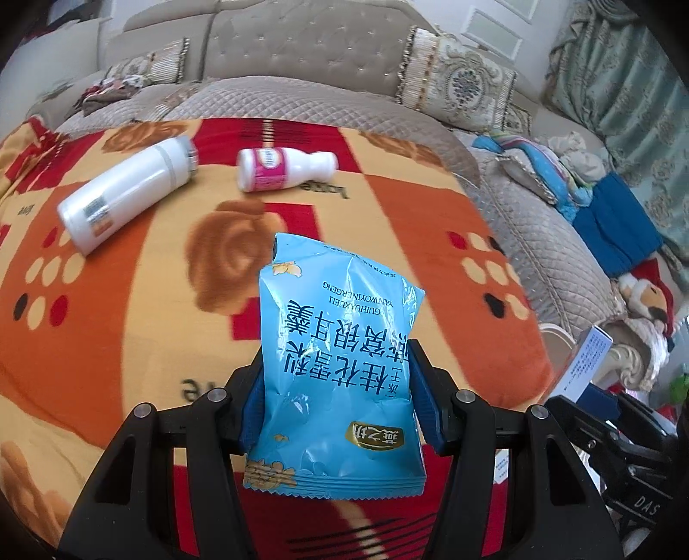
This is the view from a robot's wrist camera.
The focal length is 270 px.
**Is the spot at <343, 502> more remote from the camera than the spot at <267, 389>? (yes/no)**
yes

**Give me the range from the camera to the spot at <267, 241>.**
24.1 cm

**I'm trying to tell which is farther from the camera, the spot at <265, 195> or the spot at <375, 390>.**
the spot at <265, 195>

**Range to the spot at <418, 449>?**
8.9 cm

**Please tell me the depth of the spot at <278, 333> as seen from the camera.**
9.3 cm

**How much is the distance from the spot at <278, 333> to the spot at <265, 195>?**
22.9 cm

